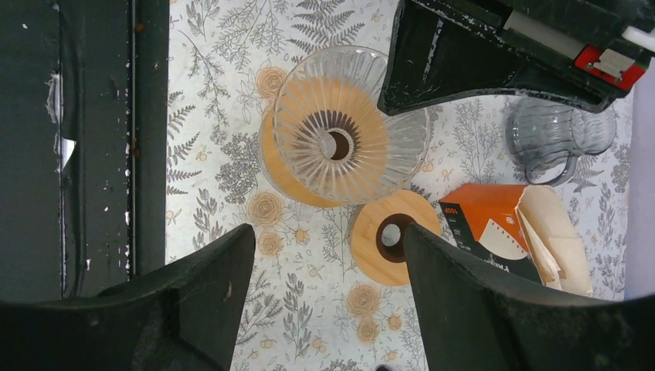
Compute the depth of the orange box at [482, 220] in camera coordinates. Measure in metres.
0.39 m
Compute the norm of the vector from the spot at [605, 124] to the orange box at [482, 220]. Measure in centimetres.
20 cm
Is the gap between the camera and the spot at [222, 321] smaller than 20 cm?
Yes
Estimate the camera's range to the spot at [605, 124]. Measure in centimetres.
41 cm
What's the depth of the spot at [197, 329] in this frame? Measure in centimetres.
9 cm
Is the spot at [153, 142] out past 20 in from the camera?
No
